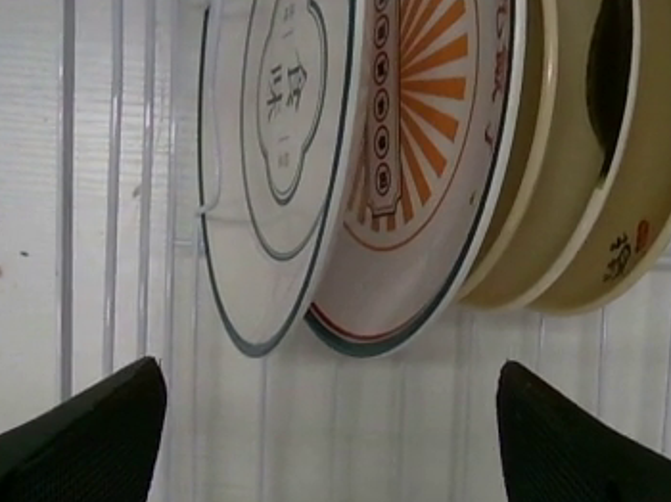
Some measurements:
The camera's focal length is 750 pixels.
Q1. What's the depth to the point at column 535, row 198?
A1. 0.226 m.

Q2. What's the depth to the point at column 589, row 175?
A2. 0.217 m.

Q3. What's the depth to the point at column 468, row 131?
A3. 0.209 m.

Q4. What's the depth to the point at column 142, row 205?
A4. 0.345 m.

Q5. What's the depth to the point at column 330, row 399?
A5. 0.349 m.

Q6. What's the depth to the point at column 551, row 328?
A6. 0.350 m.

